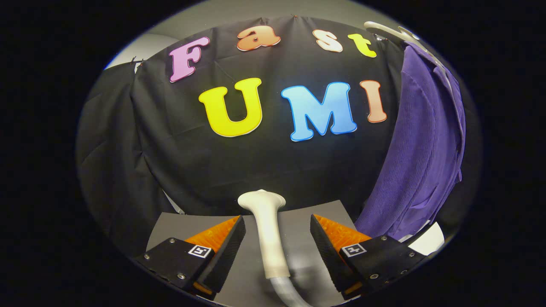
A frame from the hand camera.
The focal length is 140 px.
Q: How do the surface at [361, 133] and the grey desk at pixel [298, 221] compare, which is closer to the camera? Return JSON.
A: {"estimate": "grey desk at pixel [298, 221]"}
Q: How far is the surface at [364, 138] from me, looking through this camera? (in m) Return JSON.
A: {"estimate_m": 0.726}
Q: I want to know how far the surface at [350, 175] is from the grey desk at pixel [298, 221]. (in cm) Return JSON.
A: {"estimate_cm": 71.7}
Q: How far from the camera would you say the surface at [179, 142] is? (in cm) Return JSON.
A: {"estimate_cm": 57.4}
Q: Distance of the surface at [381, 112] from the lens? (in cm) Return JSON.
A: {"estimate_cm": 66.8}
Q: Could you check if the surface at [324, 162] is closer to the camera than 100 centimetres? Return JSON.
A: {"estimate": true}
